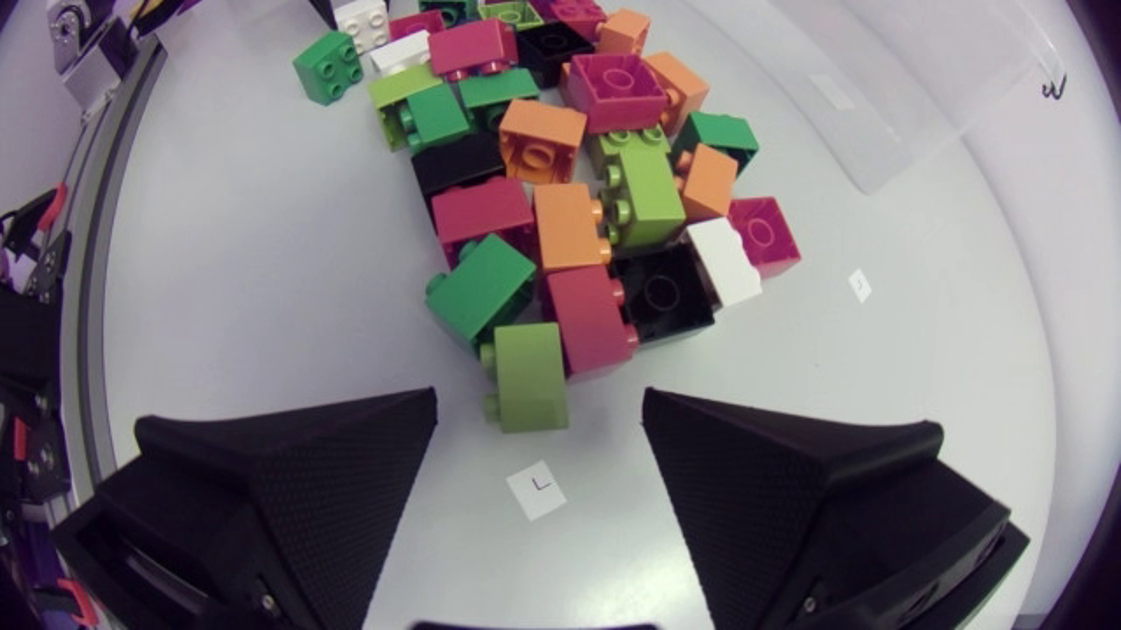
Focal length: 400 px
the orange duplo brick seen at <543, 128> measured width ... 1.2 inches
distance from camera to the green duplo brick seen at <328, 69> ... 6.5 inches
